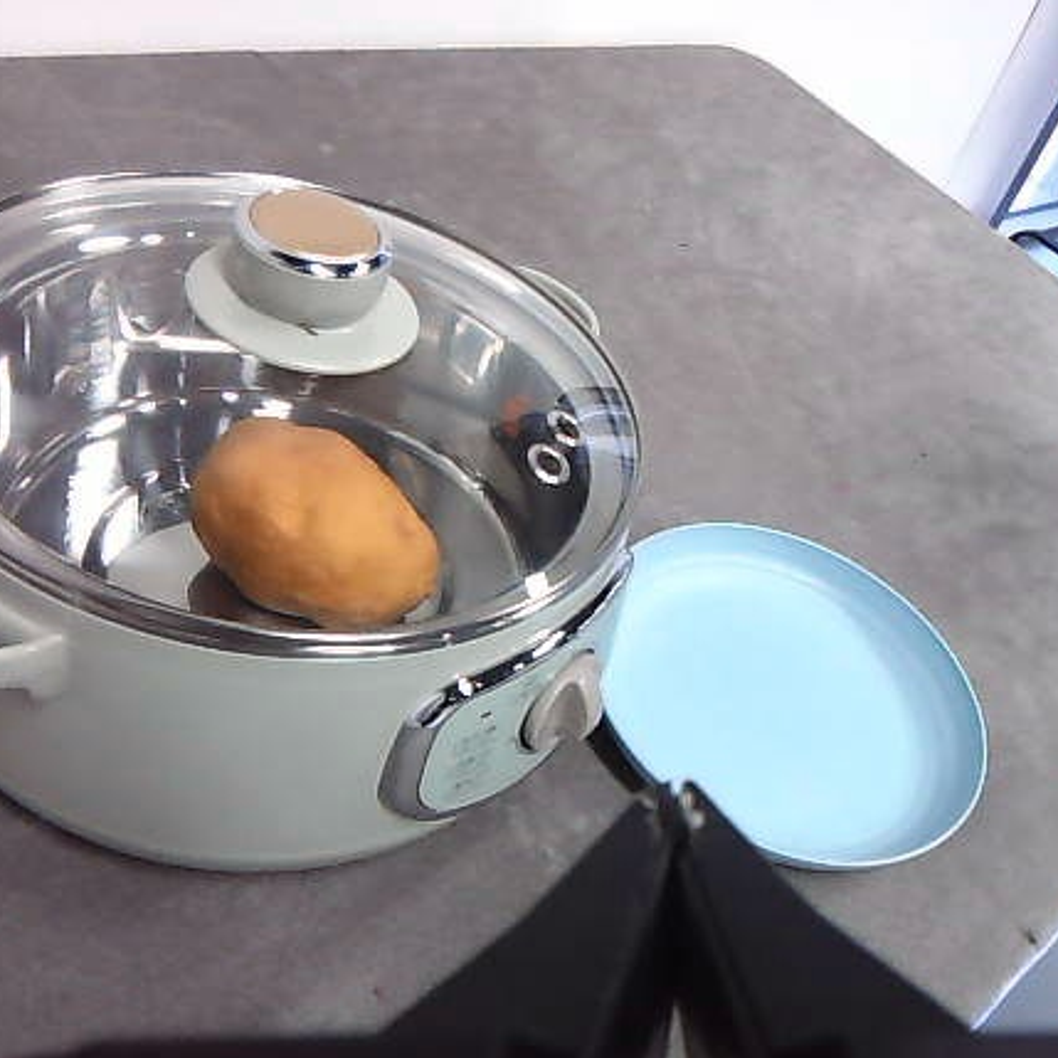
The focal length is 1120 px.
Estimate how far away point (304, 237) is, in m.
0.333
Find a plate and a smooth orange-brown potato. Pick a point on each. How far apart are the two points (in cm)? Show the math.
Plate: at (778, 679), depth ≈ 53.8 cm
Smooth orange-brown potato: at (299, 516), depth ≈ 37.7 cm
Difference across the image ≈ 18.9 cm
Depth difference = 53.8 - 37.7 = 16.1 cm
Total distance = √(difference across the image² + depth difference²) = √(18.9² + 16.1²) = 24.8 cm
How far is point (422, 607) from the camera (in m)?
0.428
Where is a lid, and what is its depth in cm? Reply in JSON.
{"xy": [57, 393], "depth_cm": 40.7}
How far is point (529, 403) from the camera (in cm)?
45.8
